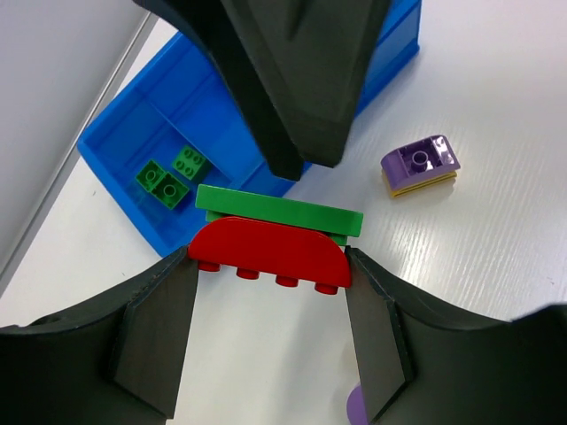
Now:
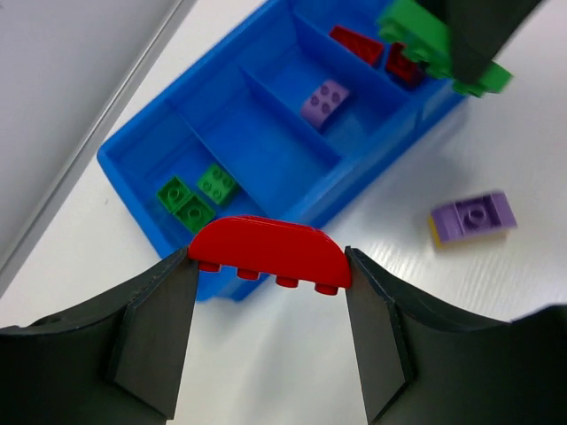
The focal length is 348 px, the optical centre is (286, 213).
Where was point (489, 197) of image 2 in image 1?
[430, 141]
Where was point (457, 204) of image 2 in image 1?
[401, 152]
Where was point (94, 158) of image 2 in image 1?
[80, 155]
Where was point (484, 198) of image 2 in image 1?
[425, 144]
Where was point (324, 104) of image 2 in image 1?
hidden
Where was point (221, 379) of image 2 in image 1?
[204, 337]
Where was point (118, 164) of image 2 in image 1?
[97, 151]
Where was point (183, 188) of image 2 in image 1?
[159, 169]
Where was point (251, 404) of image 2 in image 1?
[231, 356]
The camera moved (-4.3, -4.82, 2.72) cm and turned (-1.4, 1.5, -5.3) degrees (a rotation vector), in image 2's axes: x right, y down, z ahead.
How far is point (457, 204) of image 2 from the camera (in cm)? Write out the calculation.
Match in image 1: (401, 152)
Lens distortion: small
With the camera's turn undone = (401, 152) rotated by (1.4, -1.5, 5.3) degrees = (397, 154)
Disparity in x = 397 - 457 = -60 px
Pixels from centre = 397 - 286 = 111 px
Depth = (focal length · move right - pixels from centre · move ahead) / disparity = (348 · (-4.3) - 111 · 2.72) / (-60) = (-1496.4 - 301.92) / (-60) = -1798.32 / (-60) = 30.0 cm
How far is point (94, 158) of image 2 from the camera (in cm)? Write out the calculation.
Match in image 1: (80, 155)
Lens distortion: small
With the camera's turn undone = (80, 155) rotated by (1.4, -1.5, 5.3) degrees = (73, 126)
Disparity in y = 126 - 158 = -32 px
Pixels from centre = 126 - 213 = -87 px
Depth = (focal length · move down - pixels from centre · move ahead) / disparity = (348 · (-4.82) - (-87) · 2.72) / (-32) = (-1677.36 - (-236.64)) / (-32) = -1440.72 / (-32) = 45.0 cm
